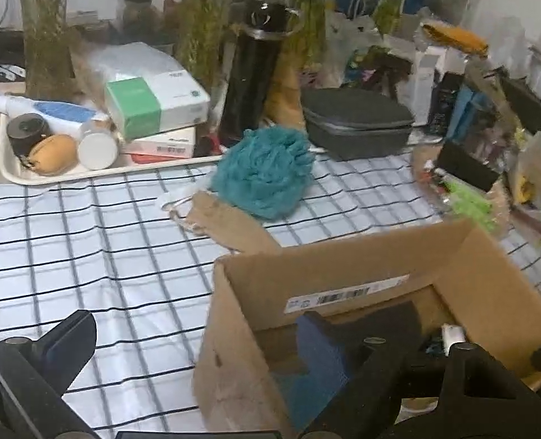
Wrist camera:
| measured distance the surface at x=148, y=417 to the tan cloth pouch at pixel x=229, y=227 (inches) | 9.8 |
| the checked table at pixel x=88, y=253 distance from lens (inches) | 16.8 |
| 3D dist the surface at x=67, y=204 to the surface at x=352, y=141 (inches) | 17.4 |
